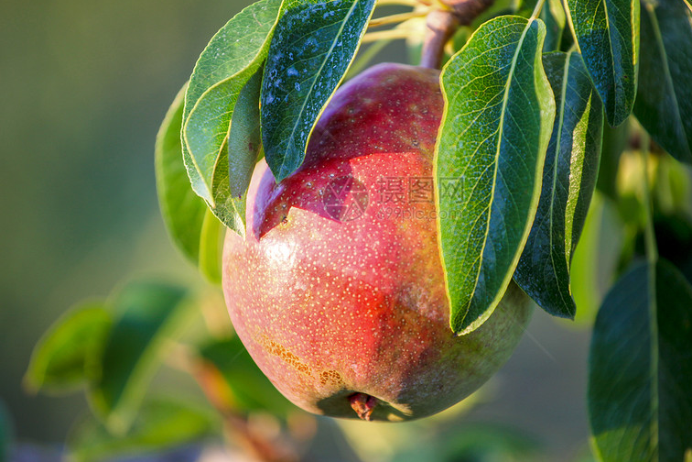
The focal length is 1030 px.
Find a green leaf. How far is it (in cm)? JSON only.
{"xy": [490, 161], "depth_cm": 22.1}
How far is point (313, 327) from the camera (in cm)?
23.3
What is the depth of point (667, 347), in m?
0.290
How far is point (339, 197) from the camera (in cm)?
23.4
